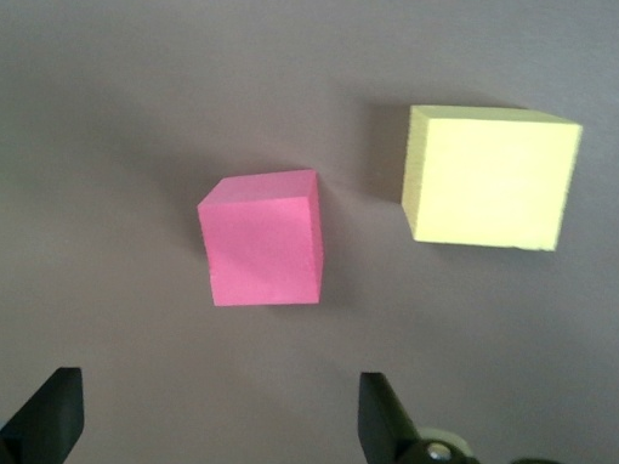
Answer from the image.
Prompt: If objects are stored in an array ordered by image column, with index 0 at the left, which gets the last index: the pink block seen at (x=260, y=219) or the yellow block seen at (x=488, y=169)?
Response: the yellow block

Prompt: To crop this photo so the pink block seen at (x=260, y=219) is cut out but the yellow block seen at (x=488, y=169) stays in, which side should be trimmed: left or right?
Response: left

